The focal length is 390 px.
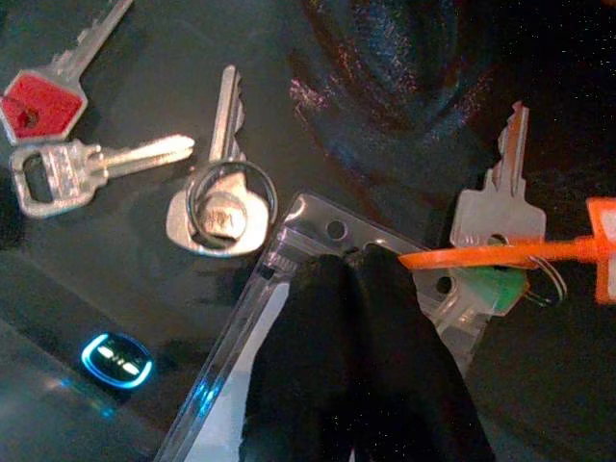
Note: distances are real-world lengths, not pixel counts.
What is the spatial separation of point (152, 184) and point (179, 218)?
0.055ft

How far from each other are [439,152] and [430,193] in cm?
1.5

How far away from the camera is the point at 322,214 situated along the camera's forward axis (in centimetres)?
11.6

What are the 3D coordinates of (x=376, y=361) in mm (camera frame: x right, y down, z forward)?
(11, 22, 62)

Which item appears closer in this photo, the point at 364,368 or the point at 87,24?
the point at 364,368

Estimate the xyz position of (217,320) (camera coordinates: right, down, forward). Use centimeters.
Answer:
(-2.5, 2.6, 10.9)

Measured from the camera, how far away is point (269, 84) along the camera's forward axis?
0.389ft

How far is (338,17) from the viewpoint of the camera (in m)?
0.13

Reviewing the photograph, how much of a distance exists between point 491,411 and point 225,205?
0.10 m

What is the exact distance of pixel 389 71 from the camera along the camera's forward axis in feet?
0.43

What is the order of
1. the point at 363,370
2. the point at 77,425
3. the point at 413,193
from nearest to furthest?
the point at 363,370, the point at 77,425, the point at 413,193

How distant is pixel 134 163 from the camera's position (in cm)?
10.5

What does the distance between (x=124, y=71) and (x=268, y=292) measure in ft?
0.25

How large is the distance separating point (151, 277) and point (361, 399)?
0.07 meters

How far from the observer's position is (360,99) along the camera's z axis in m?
0.13

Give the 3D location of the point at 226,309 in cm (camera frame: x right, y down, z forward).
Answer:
(-2.3, 2.3, 10.9)

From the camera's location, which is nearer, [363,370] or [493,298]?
[363,370]

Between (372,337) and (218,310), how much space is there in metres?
0.06

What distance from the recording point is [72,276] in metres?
0.11

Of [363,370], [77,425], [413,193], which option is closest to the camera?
[363,370]

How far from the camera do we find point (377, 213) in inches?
4.77

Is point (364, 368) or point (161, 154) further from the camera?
point (161, 154)

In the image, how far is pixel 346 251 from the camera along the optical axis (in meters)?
0.11
